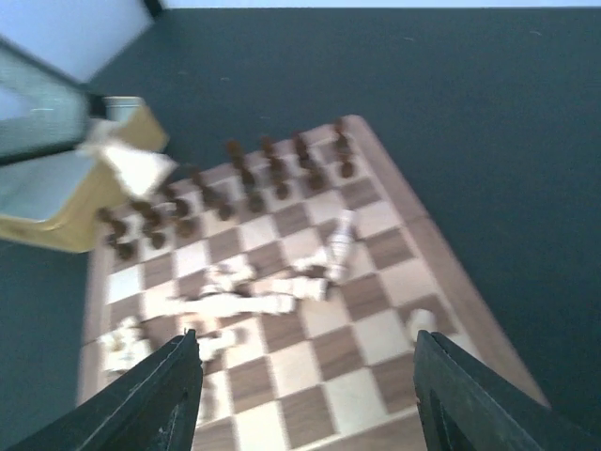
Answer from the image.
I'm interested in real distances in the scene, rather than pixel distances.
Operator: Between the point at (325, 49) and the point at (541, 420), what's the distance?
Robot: It comes to 51.8 cm.
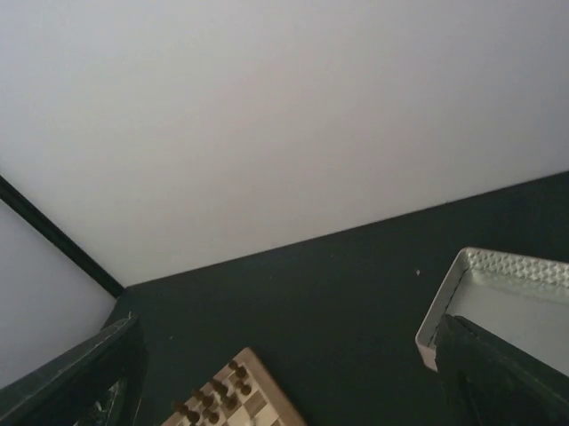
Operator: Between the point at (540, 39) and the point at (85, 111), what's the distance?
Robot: It comes to 78.2 cm.
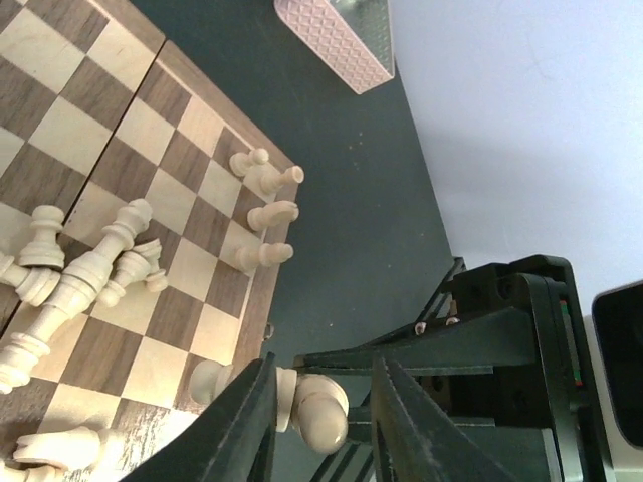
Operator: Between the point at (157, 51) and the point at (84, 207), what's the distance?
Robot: It comes to 11.4 cm.
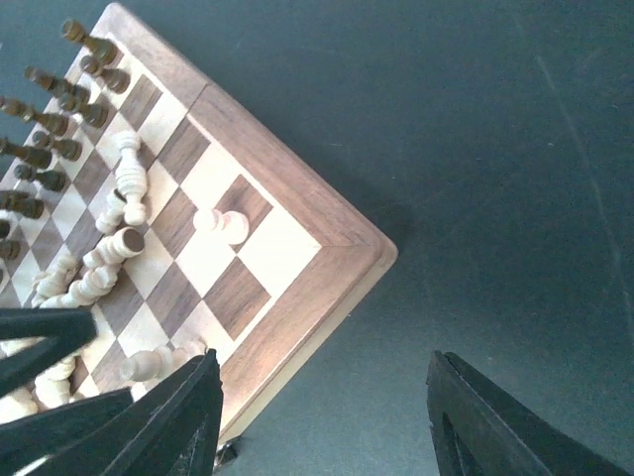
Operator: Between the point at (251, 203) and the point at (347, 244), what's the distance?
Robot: It comes to 5.7 cm.
